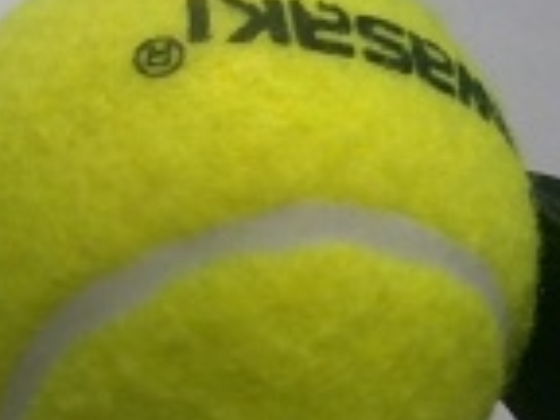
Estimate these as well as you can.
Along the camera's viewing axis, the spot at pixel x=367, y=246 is 0.074 m out.
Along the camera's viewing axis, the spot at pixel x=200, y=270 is 0.070 m out.
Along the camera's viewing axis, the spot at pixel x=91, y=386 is 0.072 m out.
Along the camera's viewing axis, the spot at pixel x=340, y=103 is 0.076 m out.
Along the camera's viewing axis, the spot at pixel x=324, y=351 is 0.073 m out.
